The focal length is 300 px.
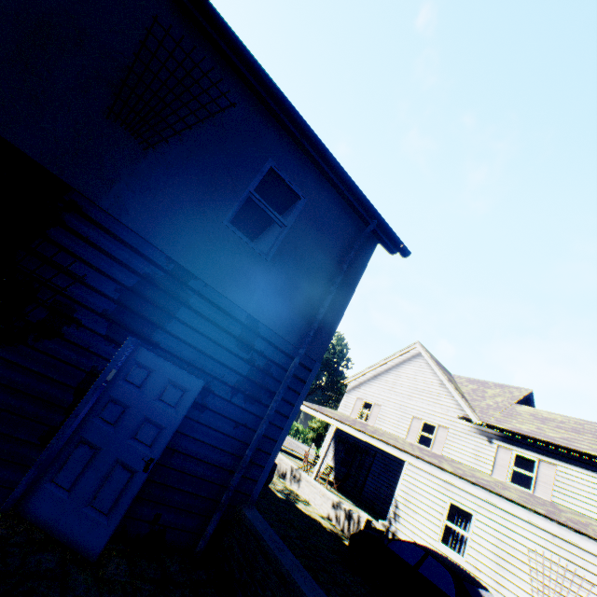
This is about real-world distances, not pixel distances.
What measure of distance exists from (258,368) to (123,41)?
5224 millimetres

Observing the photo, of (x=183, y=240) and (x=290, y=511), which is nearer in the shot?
(x=183, y=240)

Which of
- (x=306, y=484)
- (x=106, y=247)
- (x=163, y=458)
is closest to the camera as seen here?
(x=106, y=247)

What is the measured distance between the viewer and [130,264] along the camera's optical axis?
4137mm

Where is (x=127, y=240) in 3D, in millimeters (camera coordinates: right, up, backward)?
(-2365, 806, -4125)

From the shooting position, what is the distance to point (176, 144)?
14.9ft

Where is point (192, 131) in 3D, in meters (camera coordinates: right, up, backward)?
(-1.65, 2.62, -4.66)

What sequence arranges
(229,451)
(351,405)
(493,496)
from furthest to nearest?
(351,405) > (493,496) > (229,451)

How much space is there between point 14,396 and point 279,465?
15.5 metres

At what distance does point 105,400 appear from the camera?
391 cm

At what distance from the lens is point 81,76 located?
387cm

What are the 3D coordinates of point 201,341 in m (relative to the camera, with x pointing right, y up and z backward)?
(-1.51, -0.68, -4.68)

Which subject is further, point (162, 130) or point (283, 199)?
point (283, 199)

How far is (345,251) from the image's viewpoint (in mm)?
6484

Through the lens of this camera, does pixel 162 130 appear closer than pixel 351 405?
Yes

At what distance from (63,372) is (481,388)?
24346mm

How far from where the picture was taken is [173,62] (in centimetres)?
453

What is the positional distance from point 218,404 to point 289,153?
4.70 m

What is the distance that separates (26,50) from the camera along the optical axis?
3568 millimetres

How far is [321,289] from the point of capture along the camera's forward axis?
6074 millimetres

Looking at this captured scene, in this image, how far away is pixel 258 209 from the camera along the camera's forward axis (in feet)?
44.2

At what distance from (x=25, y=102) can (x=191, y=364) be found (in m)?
3.85

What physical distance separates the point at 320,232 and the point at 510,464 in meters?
16.3
